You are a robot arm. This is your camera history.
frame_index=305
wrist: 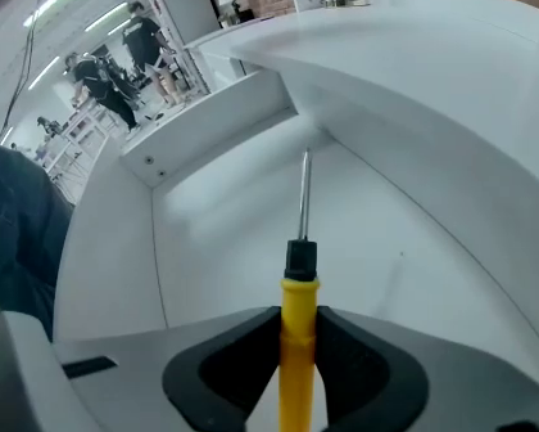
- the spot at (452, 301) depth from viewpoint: 10.7 centimetres
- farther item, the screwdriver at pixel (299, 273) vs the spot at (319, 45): the spot at (319, 45)
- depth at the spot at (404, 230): 15.3 centimetres
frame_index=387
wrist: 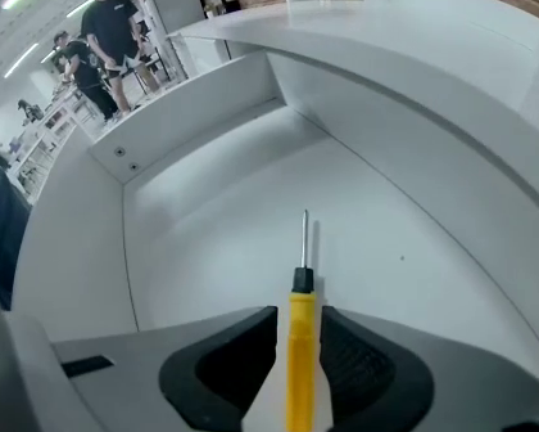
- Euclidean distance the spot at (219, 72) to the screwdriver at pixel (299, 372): 35.1 centimetres
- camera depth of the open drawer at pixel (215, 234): 19.5 centimetres
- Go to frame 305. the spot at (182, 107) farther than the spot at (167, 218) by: 168.3 centimetres
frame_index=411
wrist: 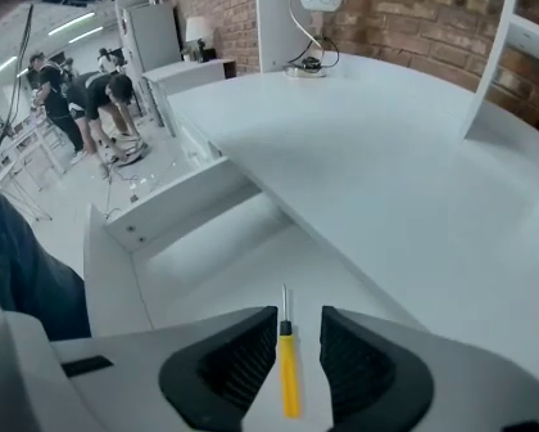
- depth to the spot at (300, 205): 19.3 centimetres
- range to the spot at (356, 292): 25.1 centimetres
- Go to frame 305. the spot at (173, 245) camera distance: 24.8 centimetres
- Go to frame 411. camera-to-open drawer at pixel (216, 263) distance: 31.7 centimetres
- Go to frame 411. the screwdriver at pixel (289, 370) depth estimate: 20.1 centimetres
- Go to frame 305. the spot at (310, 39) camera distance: 13.9 centimetres
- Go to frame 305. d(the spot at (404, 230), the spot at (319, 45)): 17.8 centimetres
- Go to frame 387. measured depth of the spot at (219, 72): 24.2 centimetres
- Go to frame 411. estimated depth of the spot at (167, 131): 229.0 centimetres
